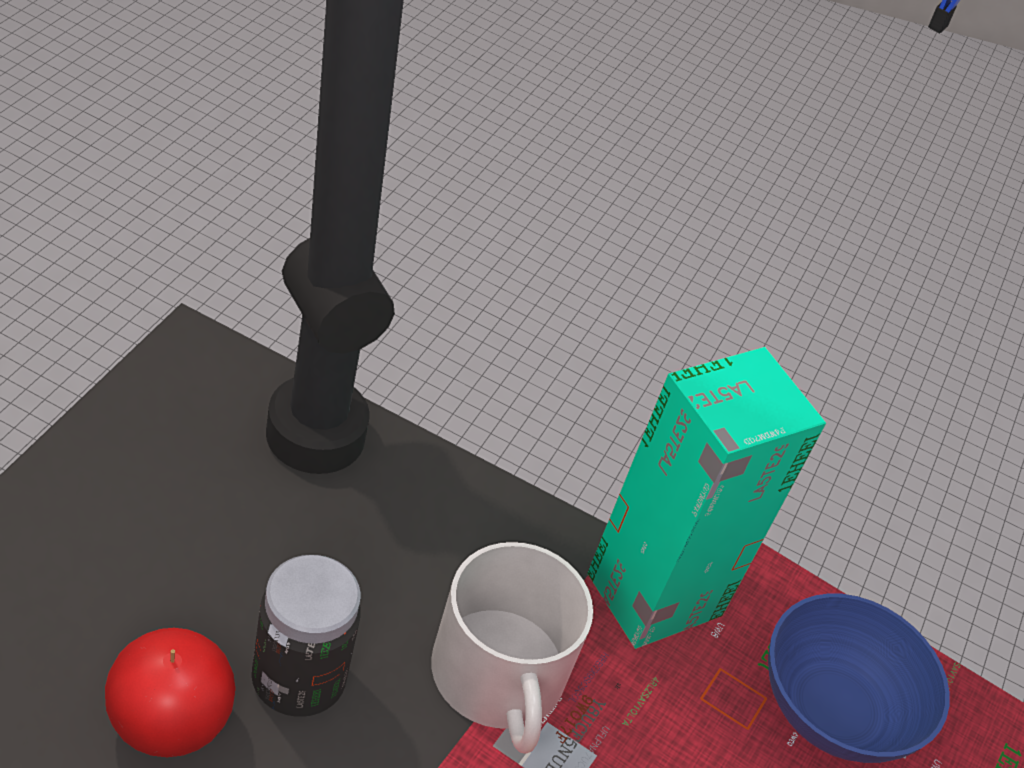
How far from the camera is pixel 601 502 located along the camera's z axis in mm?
2012

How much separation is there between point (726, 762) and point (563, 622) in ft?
0.456

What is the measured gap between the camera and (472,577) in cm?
94.5

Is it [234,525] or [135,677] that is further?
[234,525]

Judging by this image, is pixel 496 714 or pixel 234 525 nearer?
pixel 496 714

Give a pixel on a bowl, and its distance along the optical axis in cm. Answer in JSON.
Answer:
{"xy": [857, 679], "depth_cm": 101.1}

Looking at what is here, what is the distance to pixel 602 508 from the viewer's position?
200.5cm

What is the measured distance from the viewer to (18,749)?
0.864 m

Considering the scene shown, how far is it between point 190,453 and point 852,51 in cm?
223.7

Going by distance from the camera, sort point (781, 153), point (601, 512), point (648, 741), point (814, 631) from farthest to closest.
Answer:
point (781, 153), point (601, 512), point (814, 631), point (648, 741)

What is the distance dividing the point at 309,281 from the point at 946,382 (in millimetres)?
1609

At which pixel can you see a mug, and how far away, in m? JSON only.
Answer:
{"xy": [514, 622], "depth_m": 0.987}

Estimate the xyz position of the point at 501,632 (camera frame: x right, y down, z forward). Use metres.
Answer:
(-0.007, 0.167, 0.980)

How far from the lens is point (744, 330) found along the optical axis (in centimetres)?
231.1

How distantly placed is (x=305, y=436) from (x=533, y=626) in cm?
20.7

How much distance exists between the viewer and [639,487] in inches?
37.08

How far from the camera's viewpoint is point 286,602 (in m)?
0.852

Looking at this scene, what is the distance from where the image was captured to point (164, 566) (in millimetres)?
970

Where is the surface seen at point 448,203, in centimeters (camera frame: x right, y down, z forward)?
(-10.3, -29.4, 237.7)
